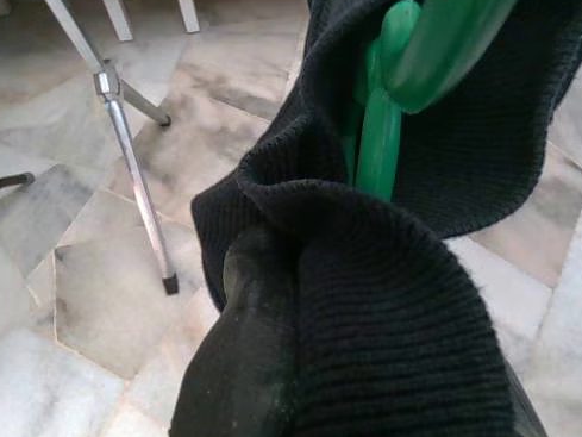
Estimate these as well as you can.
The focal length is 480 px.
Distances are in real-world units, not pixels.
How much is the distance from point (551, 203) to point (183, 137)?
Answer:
0.738 m.
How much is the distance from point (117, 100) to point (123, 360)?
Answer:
0.412 m.
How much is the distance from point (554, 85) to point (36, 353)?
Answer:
0.886 m.
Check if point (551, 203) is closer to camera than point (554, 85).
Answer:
Nope.
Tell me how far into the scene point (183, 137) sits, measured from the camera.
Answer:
1.020 m.
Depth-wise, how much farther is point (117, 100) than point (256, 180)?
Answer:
0.652 m.
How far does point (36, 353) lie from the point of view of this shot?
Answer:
0.787 m.
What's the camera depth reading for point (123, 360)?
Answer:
0.767 m.
